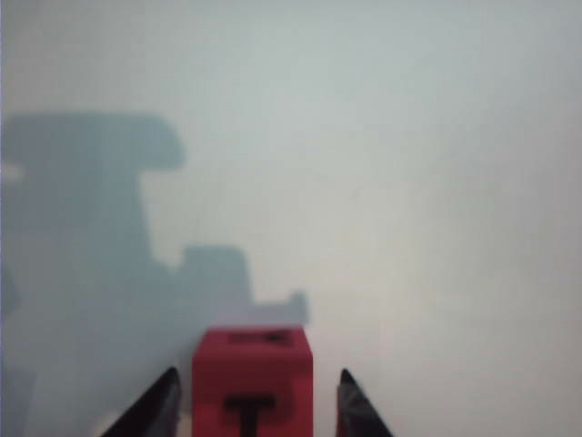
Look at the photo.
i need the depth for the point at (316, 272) Approx. 22.2 centimetres.
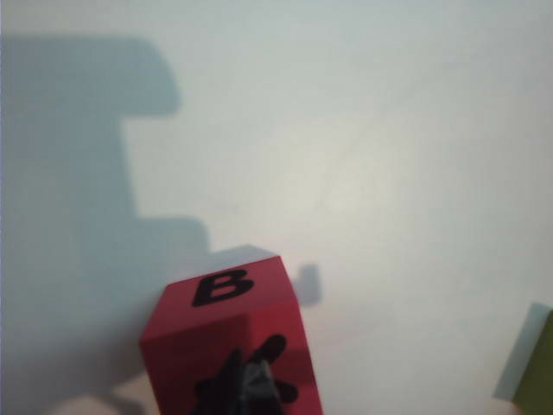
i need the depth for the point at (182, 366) Approx. 12.3 centimetres.
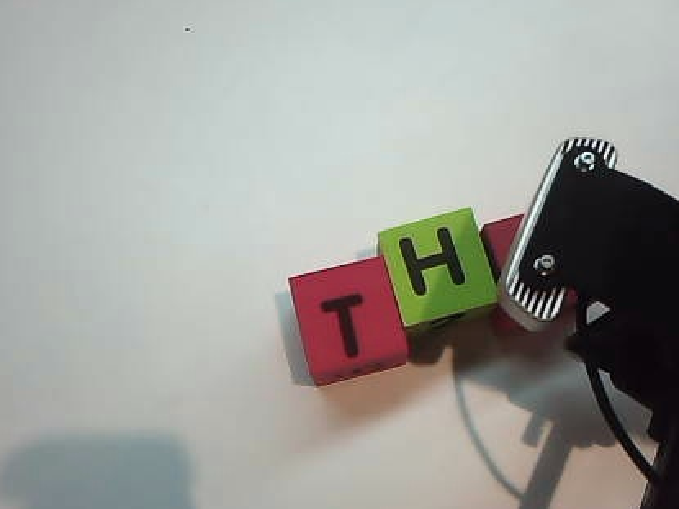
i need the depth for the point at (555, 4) Approx. 46.6 centimetres.
